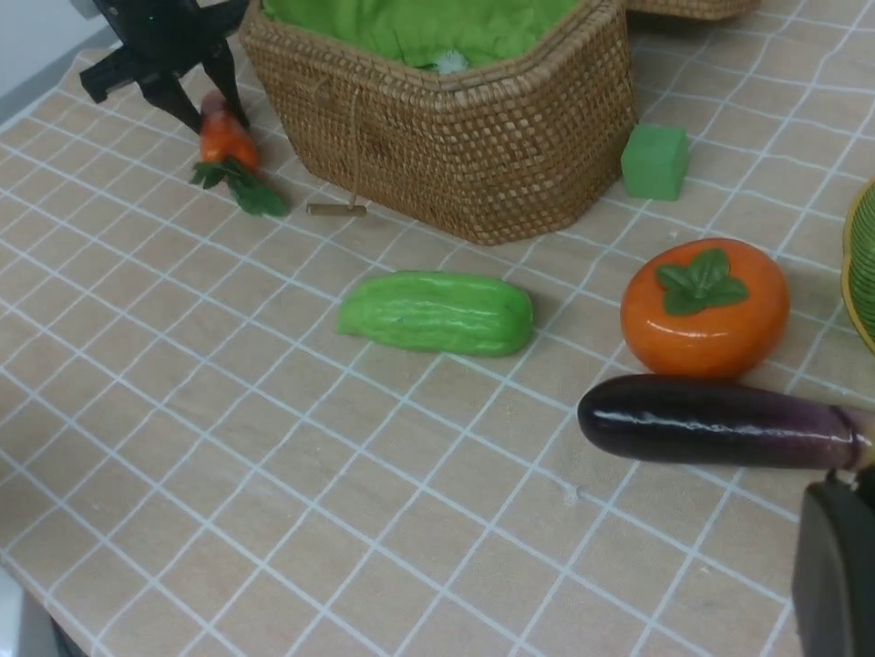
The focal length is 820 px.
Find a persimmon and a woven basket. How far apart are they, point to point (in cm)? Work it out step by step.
Persimmon: at (705, 297), depth ≈ 41.7 cm
Woven basket: at (478, 149), depth ≈ 48.3 cm
Gap across the image ≈ 14.9 cm
Depth gap = 48.3 - 41.7 = 6.6 cm
Total distance = sqrt(gap across the image^2 + depth gap^2) = sqrt(14.9^2 + 6.6^2) = 16.3 cm
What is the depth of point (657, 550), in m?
0.40
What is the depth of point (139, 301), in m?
0.60
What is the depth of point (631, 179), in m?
0.54
